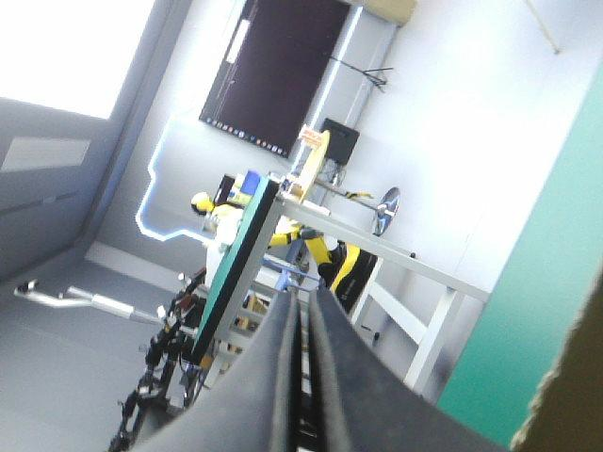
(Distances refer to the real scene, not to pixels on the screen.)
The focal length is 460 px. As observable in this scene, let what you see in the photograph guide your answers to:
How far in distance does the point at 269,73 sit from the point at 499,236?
5.288m

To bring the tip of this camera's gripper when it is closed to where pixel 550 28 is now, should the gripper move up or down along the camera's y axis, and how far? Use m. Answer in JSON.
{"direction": "up", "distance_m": 1.018}

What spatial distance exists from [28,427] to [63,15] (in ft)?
10.433

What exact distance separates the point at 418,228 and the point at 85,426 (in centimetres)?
275.3

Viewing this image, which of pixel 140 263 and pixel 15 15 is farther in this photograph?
pixel 140 263

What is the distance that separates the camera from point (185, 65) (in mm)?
6853

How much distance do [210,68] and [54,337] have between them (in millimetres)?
4246

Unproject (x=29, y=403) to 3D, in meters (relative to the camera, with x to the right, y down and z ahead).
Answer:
(-1.898, 1.425, 3.333)

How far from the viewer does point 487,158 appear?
2.758m

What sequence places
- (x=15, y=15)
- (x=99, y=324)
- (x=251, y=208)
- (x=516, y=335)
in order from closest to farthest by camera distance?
(x=516, y=335) → (x=251, y=208) → (x=15, y=15) → (x=99, y=324)

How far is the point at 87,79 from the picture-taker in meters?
4.784

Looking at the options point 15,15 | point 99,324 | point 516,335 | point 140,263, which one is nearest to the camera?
point 516,335

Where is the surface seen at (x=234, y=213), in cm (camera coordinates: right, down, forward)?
(-38.5, 6.4, 281.5)

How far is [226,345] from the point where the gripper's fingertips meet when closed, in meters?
2.130

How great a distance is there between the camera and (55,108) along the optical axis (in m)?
4.366

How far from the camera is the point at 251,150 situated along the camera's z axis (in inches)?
274.33

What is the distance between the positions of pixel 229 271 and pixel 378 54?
5919mm

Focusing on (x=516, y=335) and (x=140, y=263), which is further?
(x=140, y=263)

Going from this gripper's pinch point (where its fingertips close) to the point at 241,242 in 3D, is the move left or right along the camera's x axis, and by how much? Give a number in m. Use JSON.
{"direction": "left", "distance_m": 0.234}

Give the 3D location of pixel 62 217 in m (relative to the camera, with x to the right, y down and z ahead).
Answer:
(-2.856, 0.174, 5.709)

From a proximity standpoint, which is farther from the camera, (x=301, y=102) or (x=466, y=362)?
(x=301, y=102)

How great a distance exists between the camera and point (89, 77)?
4816 mm

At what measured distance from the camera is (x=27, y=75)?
371.8 cm

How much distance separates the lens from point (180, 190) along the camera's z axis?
272.22 inches

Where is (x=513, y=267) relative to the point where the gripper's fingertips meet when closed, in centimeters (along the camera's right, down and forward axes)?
(30.2, 6.0, 53.9)

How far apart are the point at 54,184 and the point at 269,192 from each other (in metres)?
4.110

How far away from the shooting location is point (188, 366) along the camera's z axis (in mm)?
2197
